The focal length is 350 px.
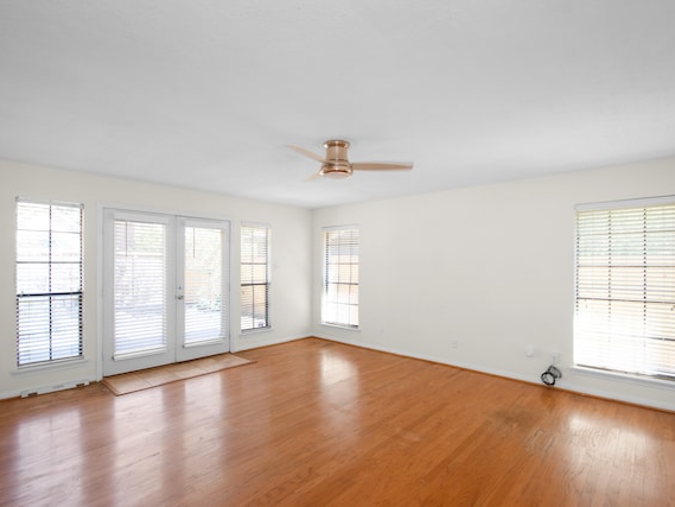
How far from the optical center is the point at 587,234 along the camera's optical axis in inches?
158

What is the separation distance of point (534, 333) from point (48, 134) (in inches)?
215

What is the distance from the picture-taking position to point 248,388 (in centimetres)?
417

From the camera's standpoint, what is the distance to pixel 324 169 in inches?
121

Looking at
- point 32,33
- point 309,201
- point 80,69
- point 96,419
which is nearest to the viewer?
point 32,33

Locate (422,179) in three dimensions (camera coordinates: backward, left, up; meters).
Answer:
(-4.50, -1.10, 0.95)

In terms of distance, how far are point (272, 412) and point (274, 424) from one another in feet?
0.88

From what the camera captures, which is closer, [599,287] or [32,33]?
[32,33]

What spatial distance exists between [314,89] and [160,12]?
0.90 meters

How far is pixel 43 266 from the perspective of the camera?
411 cm

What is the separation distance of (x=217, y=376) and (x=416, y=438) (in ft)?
9.08

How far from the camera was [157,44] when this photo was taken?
1.73 m

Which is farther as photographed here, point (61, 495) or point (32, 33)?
point (61, 495)

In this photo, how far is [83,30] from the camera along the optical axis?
1629 mm

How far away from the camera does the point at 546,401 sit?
3.75 m

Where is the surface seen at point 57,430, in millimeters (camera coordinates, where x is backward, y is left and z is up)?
(-3150, 2473, -1564)

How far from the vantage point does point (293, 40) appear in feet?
5.56

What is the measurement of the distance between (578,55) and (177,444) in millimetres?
3794

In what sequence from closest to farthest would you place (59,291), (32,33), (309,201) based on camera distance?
1. (32,33)
2. (59,291)
3. (309,201)

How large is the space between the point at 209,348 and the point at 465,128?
15.6ft

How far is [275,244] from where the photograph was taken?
645cm

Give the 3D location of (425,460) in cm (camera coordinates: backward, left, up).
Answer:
(-266, -67, -158)
